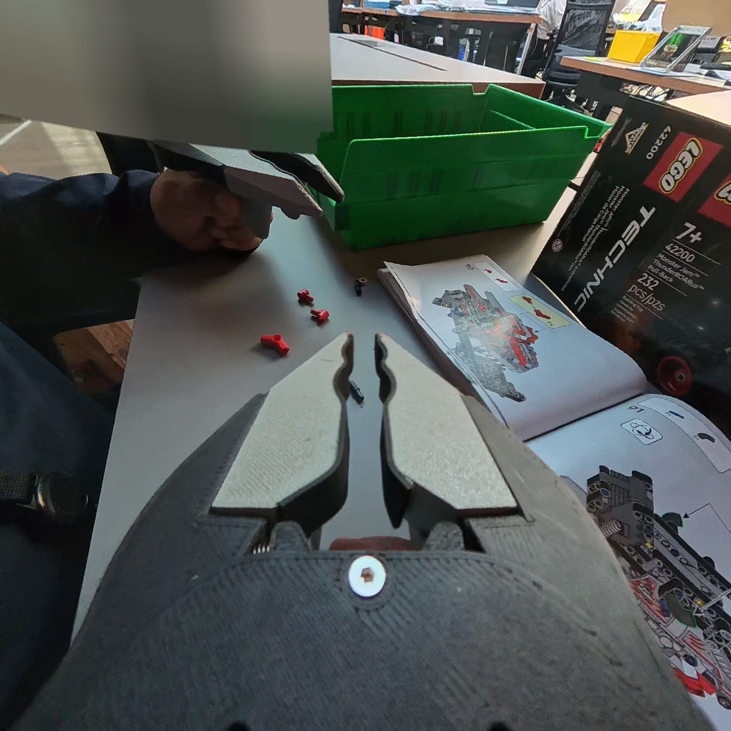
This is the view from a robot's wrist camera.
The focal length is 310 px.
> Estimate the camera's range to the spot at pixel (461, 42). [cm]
I'd say 285.5 cm.
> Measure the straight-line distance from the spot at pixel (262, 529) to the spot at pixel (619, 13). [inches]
Looks like 237.1 in.
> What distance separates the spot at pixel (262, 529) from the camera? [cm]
6.0 cm or so.
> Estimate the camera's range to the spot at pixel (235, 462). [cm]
Roughly 7.3 cm from the viewpoint.
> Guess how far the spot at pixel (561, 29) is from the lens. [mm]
2954 mm or so.
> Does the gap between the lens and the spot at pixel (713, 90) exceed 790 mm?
Yes.
